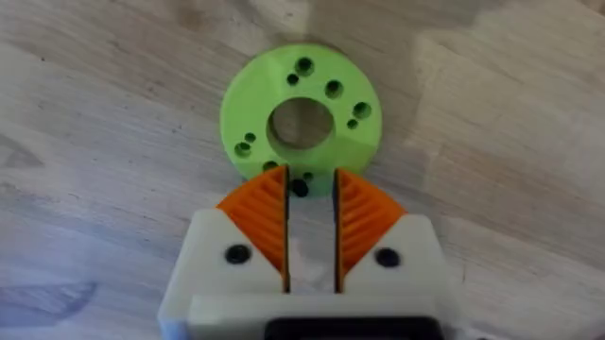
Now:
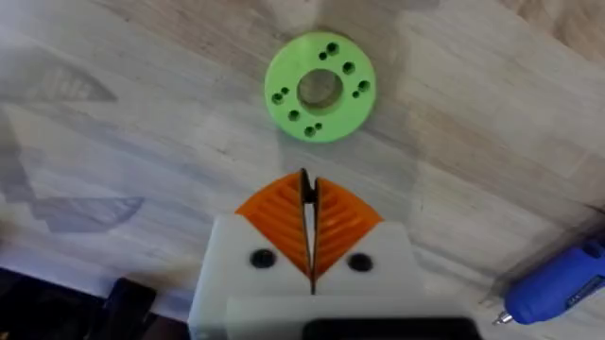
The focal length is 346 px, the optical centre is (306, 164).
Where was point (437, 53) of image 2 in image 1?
[478, 75]
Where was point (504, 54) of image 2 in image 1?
[576, 70]
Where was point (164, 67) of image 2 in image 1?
[100, 118]
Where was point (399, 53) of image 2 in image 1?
[424, 79]
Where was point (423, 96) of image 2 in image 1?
[461, 135]
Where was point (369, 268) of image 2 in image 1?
on the gripper
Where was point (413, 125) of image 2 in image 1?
[448, 173]
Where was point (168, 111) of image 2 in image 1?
[114, 175]
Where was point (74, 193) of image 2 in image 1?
[8, 281]
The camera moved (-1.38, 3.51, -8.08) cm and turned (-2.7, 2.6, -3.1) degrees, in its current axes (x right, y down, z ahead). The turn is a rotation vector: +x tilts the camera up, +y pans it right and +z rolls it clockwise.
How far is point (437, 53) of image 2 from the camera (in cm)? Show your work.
Same point in image 1: (478, 75)
Lens distortion: small
Corrected for the turn = (478, 75) rotated by (2.7, -2.6, 3.1) degrees = (466, 69)
Parallax in x = 466 - 437 = 29 px
Pixels from centre = 466 - 306 = 160 px
Depth = (focal length * move right - pixels from centre * move ahead) / parallax = (346 * (-1.38) - 160 * (-8.08)) / 29 = (-477.48 - (-1292.8)) / 29 = 815.32 / 29 = 28.1 cm
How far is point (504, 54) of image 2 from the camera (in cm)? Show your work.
Same point in image 1: (576, 70)
Lens distortion: small
Corrected for the turn = (576, 70) rotated by (2.7, -2.6, 3.1) degrees = (560, 70)
Parallax in x = 560 - 504 = 56 px
Pixels from centre = 560 - 306 = 254 px
Depth = (focal length * move right - pixels from centre * move ahead) / parallax = (346 * (-1.38) - 254 * (-8.08)) / 56 = (-477.48 - (-2052.32)) / 56 = 1574.84 / 56 = 28.1 cm
